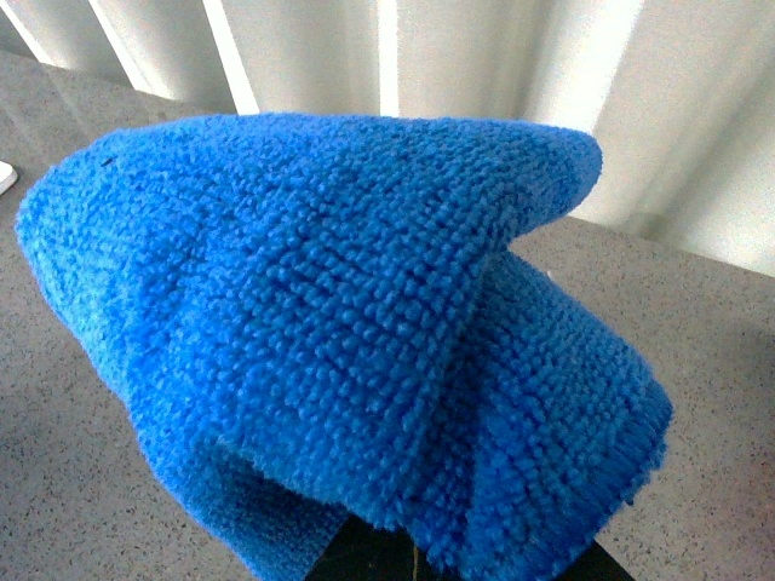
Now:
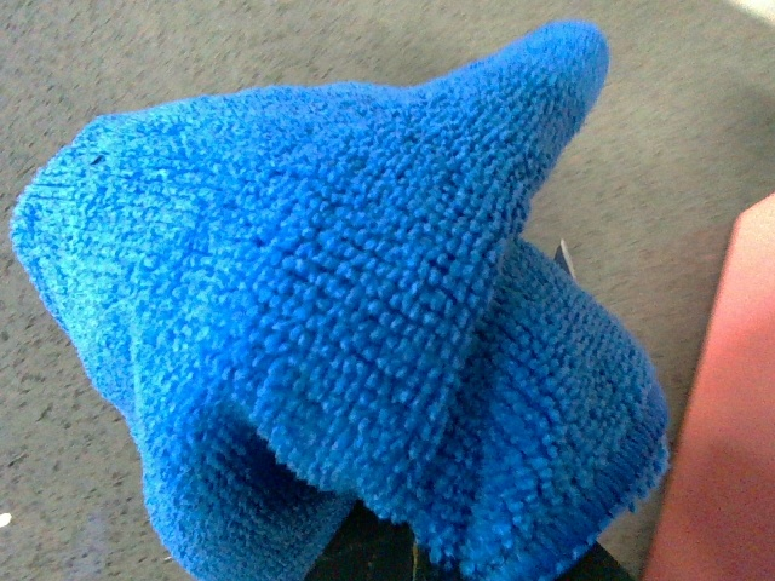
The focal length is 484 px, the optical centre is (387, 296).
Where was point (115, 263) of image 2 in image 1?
moved
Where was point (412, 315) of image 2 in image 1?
moved
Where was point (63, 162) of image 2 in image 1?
moved
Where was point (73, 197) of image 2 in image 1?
moved
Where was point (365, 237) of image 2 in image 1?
moved
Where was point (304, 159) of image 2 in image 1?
moved
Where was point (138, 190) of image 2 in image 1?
moved
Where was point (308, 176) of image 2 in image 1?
moved
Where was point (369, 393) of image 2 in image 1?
moved
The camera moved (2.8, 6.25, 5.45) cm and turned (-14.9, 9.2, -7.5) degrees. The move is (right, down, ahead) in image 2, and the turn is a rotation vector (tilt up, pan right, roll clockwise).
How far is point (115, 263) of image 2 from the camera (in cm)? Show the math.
Same point in image 1: it moved, so can't triangulate
Estimated depth ≈ 7.3 cm
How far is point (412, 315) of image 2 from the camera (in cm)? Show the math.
Same point in image 1: it moved, so can't triangulate
Estimated depth ≈ 6.0 cm
